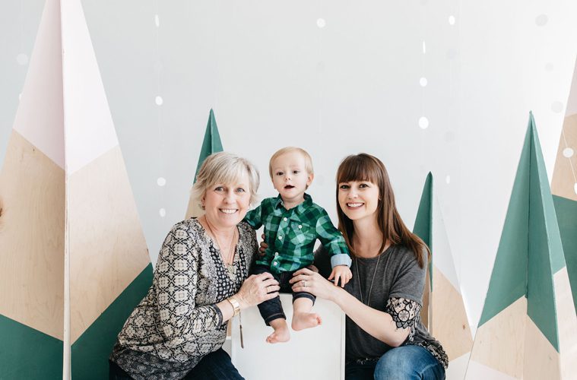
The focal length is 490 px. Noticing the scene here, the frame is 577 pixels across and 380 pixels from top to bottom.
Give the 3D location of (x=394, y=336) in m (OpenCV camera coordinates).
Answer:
(0.35, 0.49, 1.63)

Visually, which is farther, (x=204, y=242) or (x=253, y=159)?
(x=253, y=159)

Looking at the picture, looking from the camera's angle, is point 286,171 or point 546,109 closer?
point 286,171

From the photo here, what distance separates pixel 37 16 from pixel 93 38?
30 centimetres

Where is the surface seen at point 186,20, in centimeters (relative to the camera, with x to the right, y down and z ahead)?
(-51, -86, 246)

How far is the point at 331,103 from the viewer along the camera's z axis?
8.18ft

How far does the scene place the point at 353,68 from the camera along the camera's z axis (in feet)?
8.16

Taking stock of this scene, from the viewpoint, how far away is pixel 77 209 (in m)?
1.68

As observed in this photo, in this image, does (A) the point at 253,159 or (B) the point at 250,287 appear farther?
(A) the point at 253,159

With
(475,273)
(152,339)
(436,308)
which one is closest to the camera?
(152,339)

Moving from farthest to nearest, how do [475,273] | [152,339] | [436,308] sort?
[475,273] > [436,308] > [152,339]

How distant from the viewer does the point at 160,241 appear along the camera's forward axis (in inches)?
98.4

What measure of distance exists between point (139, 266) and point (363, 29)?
62.4 inches

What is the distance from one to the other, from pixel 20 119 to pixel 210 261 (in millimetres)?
761

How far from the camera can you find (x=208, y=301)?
5.06 ft

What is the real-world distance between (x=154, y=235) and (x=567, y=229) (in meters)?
1.88

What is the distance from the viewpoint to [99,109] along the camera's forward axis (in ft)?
5.65

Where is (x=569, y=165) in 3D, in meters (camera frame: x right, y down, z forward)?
(1.12, -0.10, 1.95)

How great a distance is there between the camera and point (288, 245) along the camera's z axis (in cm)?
172

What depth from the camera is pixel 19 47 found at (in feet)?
7.91

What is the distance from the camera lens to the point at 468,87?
2523 mm

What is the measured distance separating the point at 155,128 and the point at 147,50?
0.39 m

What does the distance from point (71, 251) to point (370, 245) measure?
1.06 meters
